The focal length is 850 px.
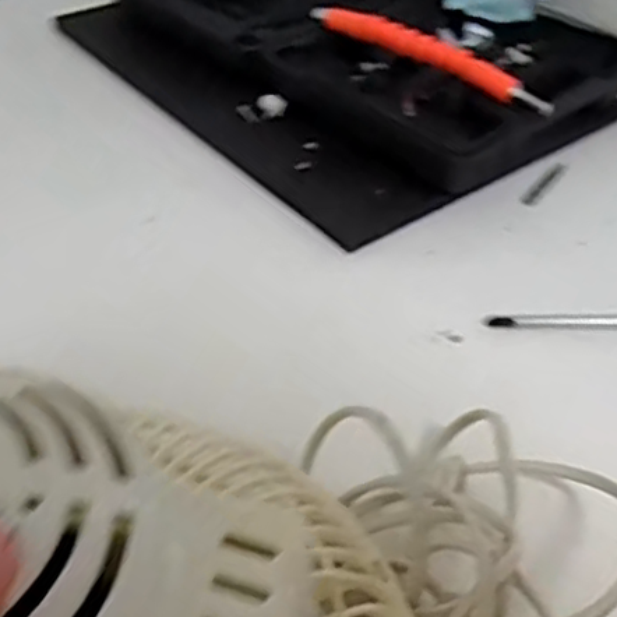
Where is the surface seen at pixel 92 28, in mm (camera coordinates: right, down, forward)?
(-156, -203, 615)

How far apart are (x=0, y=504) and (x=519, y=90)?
0.41 metres

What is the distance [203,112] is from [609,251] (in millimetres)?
254

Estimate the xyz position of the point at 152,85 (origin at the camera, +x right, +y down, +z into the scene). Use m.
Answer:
(-0.101, -0.145, 0.551)

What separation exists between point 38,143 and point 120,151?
0.05 m

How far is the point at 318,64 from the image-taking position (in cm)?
52.7

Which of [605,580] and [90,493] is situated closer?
[90,493]

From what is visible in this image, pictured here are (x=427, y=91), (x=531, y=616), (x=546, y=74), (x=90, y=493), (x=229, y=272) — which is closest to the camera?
(x=90, y=493)

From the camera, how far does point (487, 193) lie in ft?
1.53

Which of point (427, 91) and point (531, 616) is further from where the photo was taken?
point (427, 91)

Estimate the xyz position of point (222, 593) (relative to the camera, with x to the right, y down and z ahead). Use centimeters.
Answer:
(-1.6, 5.4, 16.3)

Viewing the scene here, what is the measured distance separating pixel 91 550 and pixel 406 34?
42.9 centimetres

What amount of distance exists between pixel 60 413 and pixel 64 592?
3.4 cm

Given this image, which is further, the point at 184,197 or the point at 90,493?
the point at 184,197

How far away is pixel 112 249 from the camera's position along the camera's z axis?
454 mm

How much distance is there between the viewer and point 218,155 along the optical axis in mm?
497

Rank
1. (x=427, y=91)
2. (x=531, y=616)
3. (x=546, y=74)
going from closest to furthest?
(x=531, y=616)
(x=427, y=91)
(x=546, y=74)

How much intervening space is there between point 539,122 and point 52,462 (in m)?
0.39

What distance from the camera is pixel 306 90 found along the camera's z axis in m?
0.50

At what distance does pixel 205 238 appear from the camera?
0.45 metres

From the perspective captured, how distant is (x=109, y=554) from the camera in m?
0.15

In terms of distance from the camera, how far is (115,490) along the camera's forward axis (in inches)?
6.10

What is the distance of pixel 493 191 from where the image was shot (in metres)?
0.47
